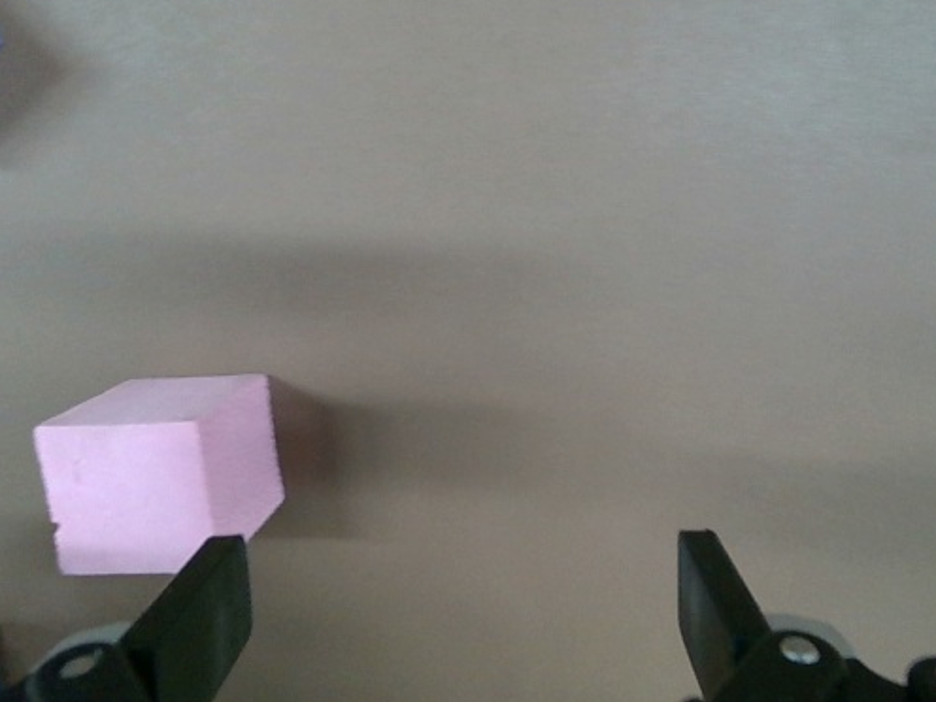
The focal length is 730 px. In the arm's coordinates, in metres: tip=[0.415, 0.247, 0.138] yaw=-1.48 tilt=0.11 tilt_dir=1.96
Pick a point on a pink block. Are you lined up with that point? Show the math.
Pink block: pixel (163, 463)
Spot straight below the gripper: (520, 370)
Offset right in the image ≈ -0.122 m
Offset up in the image ≈ -0.019 m
Image right, in the arm's axes = (cos(yaw), sin(yaw)) = (cos(-1.48), sin(-1.48)) = (0.091, -0.996)
Image up, in the arm's axes = (-sin(yaw), cos(yaw)) = (0.996, 0.091)
Move = offset right × image right + offset up × image up = -0.122 × (0.091, -0.996) + (-0.019) × (0.996, 0.091) = (-0.030, 0.120) m
New position = tip + move = (0.415, 0.247) + (-0.030, 0.120) = (0.385, 0.367) m
Length of the move = √((-0.030)² + 0.120²) = 0.124 m
Lined up (within 0.02 m)? 0.124 ≥ 0.02, so no
